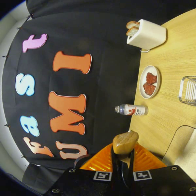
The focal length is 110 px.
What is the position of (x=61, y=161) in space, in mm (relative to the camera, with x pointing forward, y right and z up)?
(916, -469, -794)

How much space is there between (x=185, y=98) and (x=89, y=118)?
0.68m

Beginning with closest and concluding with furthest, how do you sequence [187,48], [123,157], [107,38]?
[123,157] → [187,48] → [107,38]

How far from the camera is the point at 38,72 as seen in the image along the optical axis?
0.72m

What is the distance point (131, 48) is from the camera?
0.71 m

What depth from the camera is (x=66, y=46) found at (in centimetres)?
68.9

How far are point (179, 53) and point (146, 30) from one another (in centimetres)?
18.4

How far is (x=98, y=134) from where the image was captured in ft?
2.78

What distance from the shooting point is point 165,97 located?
16.12 inches

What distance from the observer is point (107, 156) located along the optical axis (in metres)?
0.10

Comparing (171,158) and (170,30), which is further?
(170,30)

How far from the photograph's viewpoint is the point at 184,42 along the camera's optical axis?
250 mm

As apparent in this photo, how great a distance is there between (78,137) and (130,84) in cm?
67.6

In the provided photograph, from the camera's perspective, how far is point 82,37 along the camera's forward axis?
0.68m

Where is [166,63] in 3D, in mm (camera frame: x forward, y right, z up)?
(399, 323, 195)

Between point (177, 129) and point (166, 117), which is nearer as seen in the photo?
point (177, 129)

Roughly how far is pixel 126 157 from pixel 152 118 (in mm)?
492
